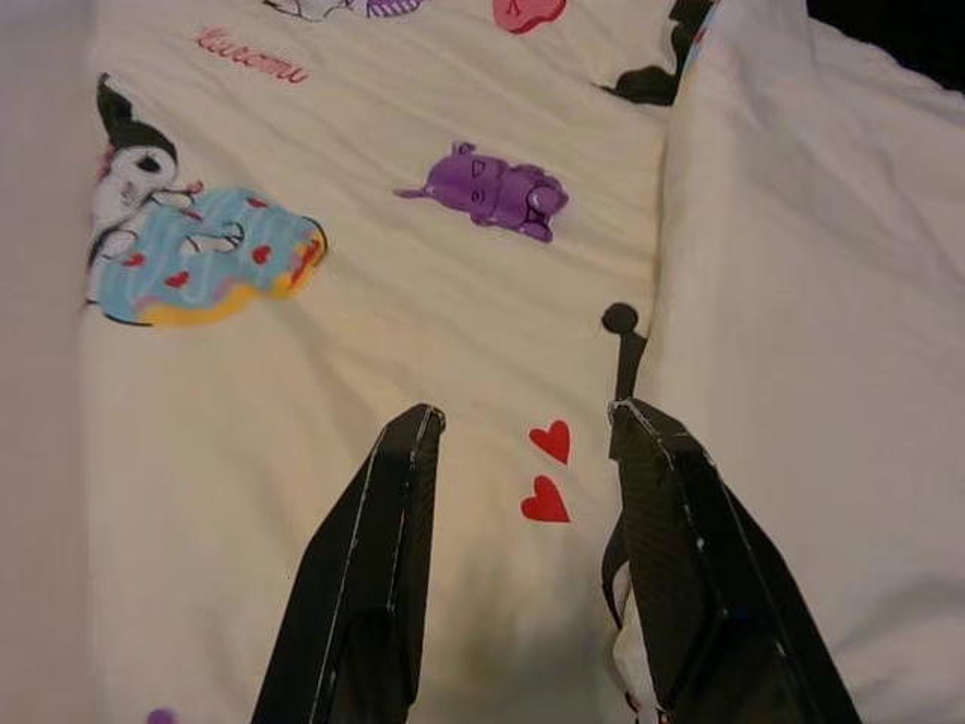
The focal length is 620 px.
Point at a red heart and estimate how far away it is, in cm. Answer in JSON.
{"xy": [545, 509], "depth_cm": 28.8}
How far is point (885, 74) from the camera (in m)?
0.461
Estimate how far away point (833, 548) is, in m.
0.236
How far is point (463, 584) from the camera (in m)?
0.270
